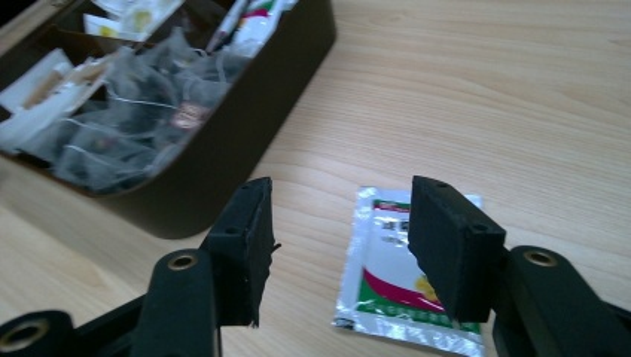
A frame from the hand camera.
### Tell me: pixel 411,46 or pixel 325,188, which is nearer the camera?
Pixel 325,188.

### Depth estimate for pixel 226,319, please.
73 mm.

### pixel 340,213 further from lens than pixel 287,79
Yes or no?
No.

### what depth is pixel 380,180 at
208 mm.

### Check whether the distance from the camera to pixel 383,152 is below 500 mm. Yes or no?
Yes.

